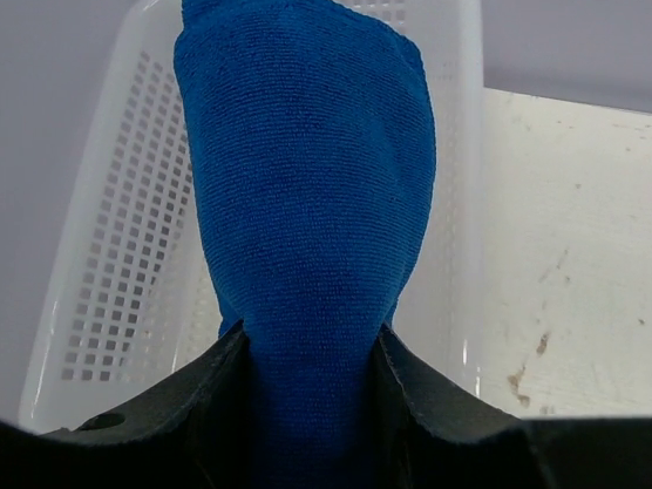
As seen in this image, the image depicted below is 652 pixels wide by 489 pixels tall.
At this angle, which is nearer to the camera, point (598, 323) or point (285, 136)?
point (285, 136)

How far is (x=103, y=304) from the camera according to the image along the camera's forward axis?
0.33 m

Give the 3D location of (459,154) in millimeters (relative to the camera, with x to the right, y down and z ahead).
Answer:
(81, -55, 276)

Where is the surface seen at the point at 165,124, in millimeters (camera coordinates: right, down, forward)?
(-135, -101, 388)

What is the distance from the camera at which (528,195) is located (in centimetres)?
35.7

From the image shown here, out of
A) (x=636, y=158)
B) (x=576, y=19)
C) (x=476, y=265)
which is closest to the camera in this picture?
(x=476, y=265)

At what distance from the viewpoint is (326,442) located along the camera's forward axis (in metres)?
0.10

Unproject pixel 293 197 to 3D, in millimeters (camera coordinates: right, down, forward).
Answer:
(-7, -11, 107)

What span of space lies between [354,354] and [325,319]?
0.44 inches

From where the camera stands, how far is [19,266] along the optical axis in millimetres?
321

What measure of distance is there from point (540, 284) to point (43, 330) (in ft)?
1.13

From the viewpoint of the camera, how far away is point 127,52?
35.0 cm

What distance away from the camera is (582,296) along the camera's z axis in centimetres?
32.7

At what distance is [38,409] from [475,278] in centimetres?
27.5

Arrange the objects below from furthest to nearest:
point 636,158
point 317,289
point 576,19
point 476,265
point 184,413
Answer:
point 636,158
point 576,19
point 476,265
point 317,289
point 184,413

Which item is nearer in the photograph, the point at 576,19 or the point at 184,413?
the point at 184,413

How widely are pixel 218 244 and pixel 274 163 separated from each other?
0.02 meters

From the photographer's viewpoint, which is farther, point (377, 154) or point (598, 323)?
point (598, 323)

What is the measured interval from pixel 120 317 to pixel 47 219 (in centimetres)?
8.7

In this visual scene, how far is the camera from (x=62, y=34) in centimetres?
31.1

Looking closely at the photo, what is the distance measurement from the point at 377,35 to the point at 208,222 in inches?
2.78

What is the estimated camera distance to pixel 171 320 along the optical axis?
0.39m

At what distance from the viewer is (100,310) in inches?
13.08
